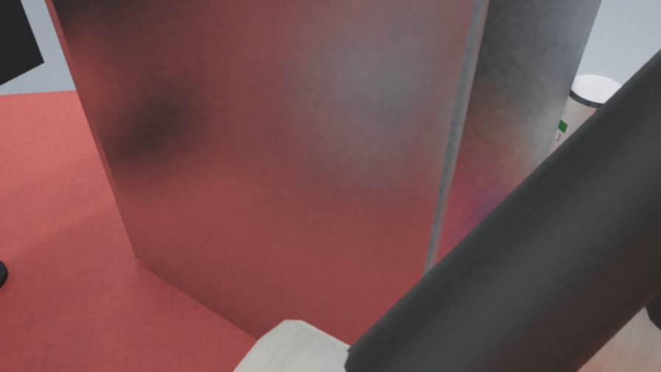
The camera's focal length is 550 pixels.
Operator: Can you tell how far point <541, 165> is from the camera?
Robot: 222 millimeters
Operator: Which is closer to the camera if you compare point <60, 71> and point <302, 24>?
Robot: Point <302, 24>
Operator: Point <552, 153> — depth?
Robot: 223 millimeters
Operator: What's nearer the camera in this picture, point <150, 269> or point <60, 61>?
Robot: Point <150, 269>
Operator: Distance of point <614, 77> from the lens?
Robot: 2395 millimeters
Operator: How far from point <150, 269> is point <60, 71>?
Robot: 2180 millimeters
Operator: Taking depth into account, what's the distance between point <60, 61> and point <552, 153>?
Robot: 2659 millimeters
